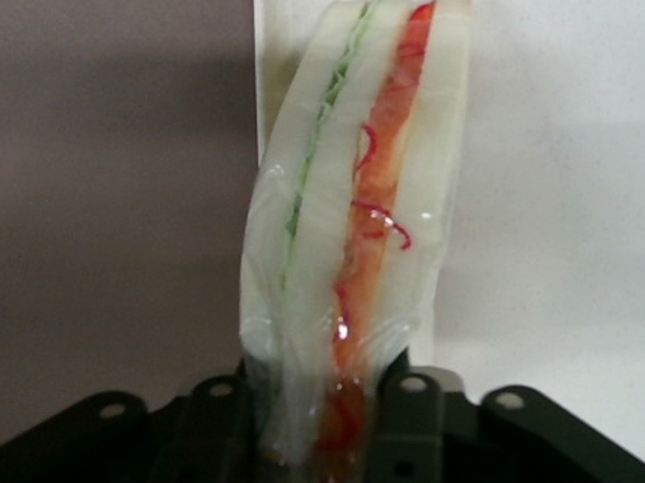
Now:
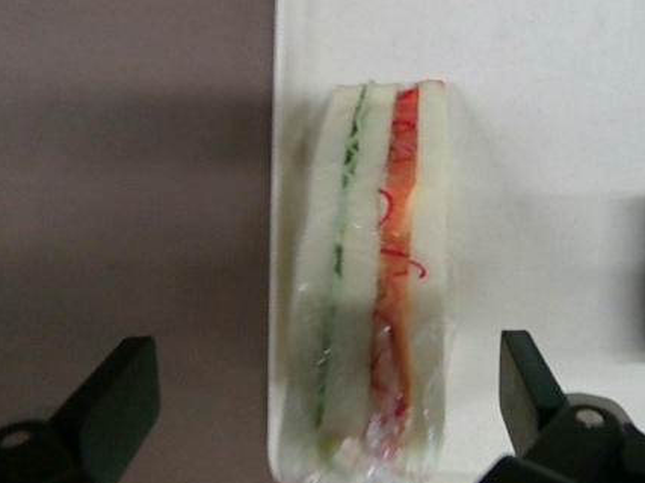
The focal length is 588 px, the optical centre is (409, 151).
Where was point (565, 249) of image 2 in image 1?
[621, 192]
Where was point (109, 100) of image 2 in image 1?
[57, 23]
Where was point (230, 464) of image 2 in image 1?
hidden
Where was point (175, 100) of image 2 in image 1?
[136, 20]
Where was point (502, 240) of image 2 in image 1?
[542, 182]
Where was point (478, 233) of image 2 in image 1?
[512, 174]
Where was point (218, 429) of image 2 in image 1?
hidden
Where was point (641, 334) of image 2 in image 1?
out of view
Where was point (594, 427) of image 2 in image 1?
on the gripper
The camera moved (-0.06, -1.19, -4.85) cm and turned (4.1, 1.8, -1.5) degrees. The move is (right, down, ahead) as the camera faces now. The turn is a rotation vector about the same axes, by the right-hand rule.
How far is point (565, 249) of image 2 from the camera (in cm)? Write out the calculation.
In image 1: (621, 192)
Lens distortion: small
With the camera's turn undone = (621, 192) rotated by (-4.1, -1.8, 1.5) degrees = (600, 239)
Disparity in x = 600 - 565 = 35 px
Pixels from centre = 600 - 409 = 191 px
Depth = (focal length * move right - pixels from centre * move ahead) / disparity = (588 * (-0.06) - 191 * (-4.85)) / 35 = (-35.28 - (-926.35)) / 35 = 891.07 / 35 = 25.5 cm
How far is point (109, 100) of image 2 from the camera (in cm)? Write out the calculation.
In image 1: (57, 23)
Lens distortion: small
With the camera's turn undone = (57, 23) rotated by (-4.1, -1.8, 1.5) degrees = (39, 55)
Disparity in x = 39 - 109 = -70 px
Pixels from centre = 39 - 409 = -370 px
Depth = (focal length * move right - pixels from centre * move ahead) / disparity = (588 * (-0.06) - (-370) * (-4.85)) / (-70) = (-35.28 - 1794.5) / (-70) = -1829.78 / (-70) = 26.1 cm
